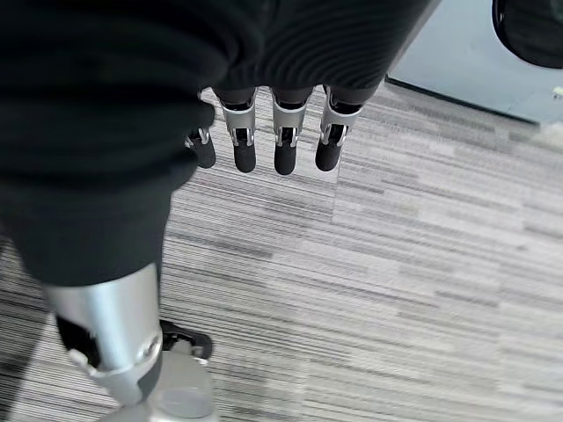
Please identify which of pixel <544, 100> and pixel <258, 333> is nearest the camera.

Pixel <258, 333>

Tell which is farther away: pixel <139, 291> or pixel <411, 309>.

Pixel <411, 309>

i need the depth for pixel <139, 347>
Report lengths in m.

Approx. 0.075 m

